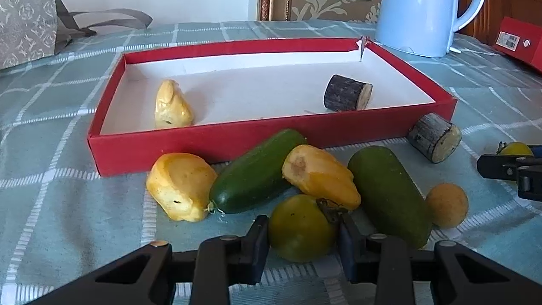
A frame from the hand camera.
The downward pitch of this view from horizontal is 35 degrees.
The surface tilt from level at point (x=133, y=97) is 4 degrees.
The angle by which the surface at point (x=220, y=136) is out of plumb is 7 degrees.
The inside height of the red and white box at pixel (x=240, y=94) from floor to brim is 0.03 m.
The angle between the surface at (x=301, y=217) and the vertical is 64 degrees.
